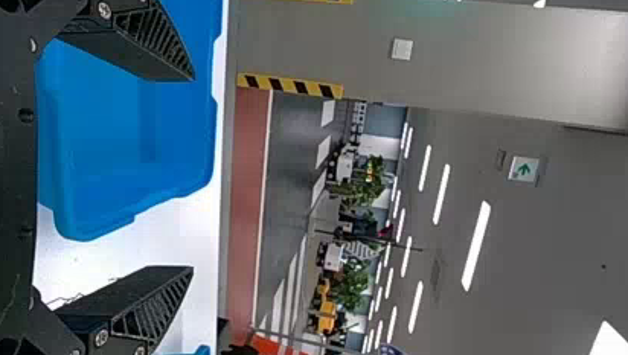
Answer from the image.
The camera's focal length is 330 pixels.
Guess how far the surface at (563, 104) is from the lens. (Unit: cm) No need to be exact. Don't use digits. Two hundred ten centimetres
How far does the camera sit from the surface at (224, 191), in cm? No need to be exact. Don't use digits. Two hundred fifty-five centimetres
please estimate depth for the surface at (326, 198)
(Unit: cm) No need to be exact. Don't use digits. Nine hundred forty-four centimetres
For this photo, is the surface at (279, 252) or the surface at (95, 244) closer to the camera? The surface at (95, 244)
